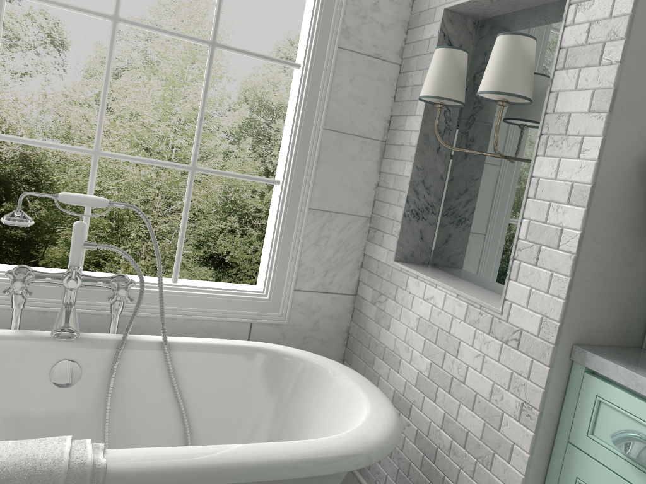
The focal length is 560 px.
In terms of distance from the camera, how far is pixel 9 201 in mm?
6598

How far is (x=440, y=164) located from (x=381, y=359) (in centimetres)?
89

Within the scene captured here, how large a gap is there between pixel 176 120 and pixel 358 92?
5.10 meters

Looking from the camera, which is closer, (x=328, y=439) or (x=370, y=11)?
(x=328, y=439)

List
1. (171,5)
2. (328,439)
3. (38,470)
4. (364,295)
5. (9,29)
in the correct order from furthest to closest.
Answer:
1. (171,5)
2. (9,29)
3. (364,295)
4. (328,439)
5. (38,470)

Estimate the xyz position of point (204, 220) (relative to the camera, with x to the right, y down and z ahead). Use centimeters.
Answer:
(-159, 3, 752)

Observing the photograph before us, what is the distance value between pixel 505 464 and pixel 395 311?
0.80 metres

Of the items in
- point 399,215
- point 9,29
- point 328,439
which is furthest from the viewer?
point 9,29

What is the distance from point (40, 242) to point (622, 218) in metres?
6.73

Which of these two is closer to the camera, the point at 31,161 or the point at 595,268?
the point at 595,268

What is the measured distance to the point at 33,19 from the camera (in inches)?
252

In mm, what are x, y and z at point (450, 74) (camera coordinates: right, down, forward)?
(485, -547, 2124)

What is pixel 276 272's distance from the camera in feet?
8.32

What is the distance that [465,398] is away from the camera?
191cm

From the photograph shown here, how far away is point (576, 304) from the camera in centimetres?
161

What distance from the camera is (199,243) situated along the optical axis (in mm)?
7549

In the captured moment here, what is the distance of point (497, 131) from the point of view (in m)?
1.89

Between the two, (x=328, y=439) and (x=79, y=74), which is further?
(x=79, y=74)

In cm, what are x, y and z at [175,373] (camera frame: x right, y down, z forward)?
(-56, 59, 212)

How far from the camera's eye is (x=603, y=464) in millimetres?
1504

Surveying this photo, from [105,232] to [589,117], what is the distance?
21.4ft

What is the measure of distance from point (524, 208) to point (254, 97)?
6.16m

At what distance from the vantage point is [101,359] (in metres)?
2.02
